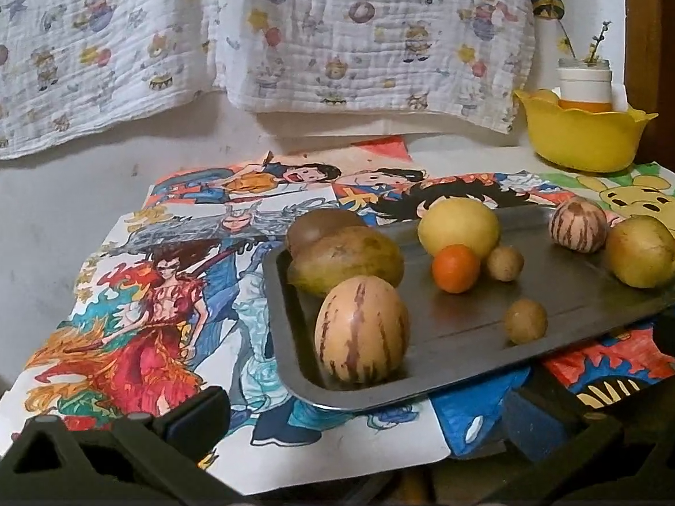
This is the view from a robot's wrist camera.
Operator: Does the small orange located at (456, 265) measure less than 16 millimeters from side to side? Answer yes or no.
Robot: no
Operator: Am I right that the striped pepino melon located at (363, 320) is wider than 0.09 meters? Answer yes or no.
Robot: no
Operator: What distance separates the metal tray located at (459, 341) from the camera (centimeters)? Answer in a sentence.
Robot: The distance between the lens and the metal tray located at (459, 341) is 25.2 centimeters.
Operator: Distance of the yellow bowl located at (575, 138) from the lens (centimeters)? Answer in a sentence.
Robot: The yellow bowl located at (575, 138) sits 50.5 centimeters from the camera.
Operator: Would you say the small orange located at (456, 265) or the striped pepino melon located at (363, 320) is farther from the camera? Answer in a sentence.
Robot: Between the small orange located at (456, 265) and the striped pepino melon located at (363, 320), the one lying at greater depth is the small orange.
